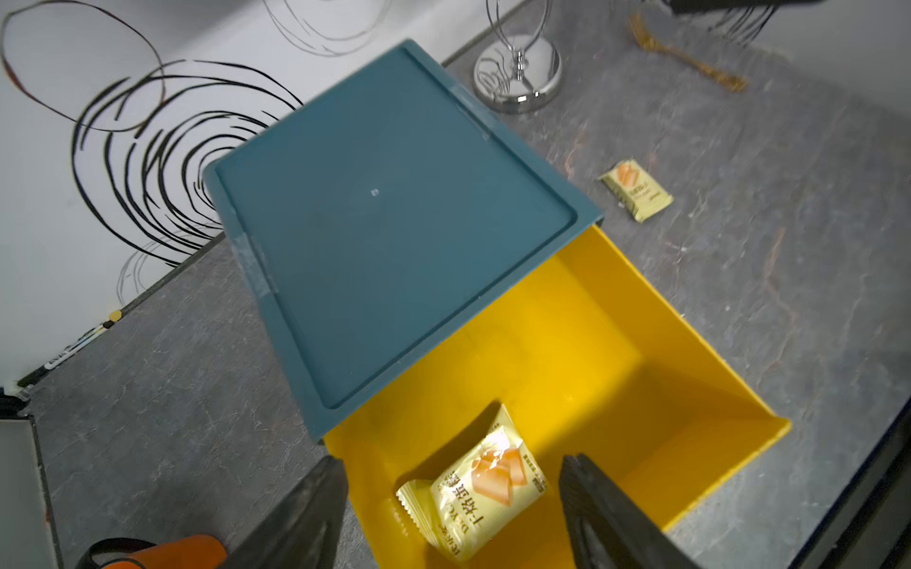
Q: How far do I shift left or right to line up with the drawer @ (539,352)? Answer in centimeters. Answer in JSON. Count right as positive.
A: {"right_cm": 6.3}
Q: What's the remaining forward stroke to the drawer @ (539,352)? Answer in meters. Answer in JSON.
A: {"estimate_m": 0.124}
